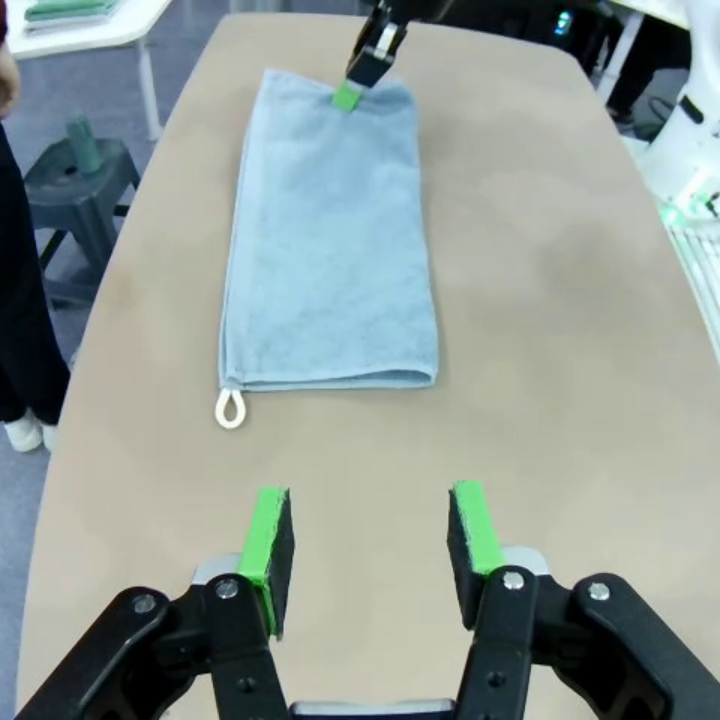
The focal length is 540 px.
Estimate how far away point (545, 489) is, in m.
0.392
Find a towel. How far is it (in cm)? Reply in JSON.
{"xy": [327, 308], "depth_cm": 45.3}
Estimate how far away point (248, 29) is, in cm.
72.1
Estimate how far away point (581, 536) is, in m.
0.375
